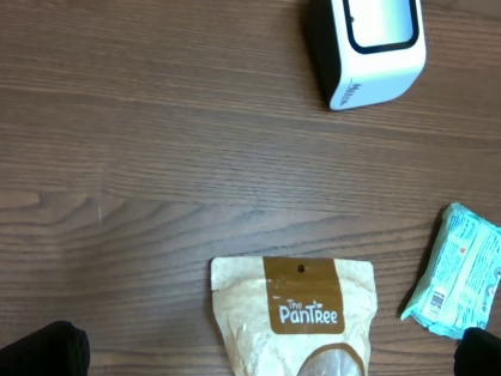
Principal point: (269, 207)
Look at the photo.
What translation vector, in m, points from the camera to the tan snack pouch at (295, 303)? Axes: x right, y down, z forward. (0.022, 0.078, 0.315)
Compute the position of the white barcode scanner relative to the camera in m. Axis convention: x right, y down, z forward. (0.082, -0.150, 0.332)
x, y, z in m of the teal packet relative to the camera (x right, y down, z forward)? (0.170, 0.086, 0.359)
